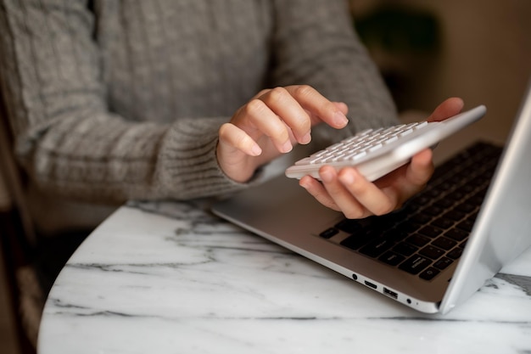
The distance between the lens and the laptop keyboard is 75.9cm.
The point at (419, 288) has a depth from the camera of 65.3cm.
The vector from the white calculator @ (382, 146) to the laptop keyboard @ (427, 217) has a length of 13.4cm.
Between the point at (28, 122) and the point at (287, 268), the object deeper in the scene is the point at (28, 122).
The distance of the point at (349, 277) from the point at (28, 122) is about 42.8cm.
The distance between the lens and the white calculator is 65.3cm.
The z-distance from the camera to the point at (349, 277) is 69.0cm.
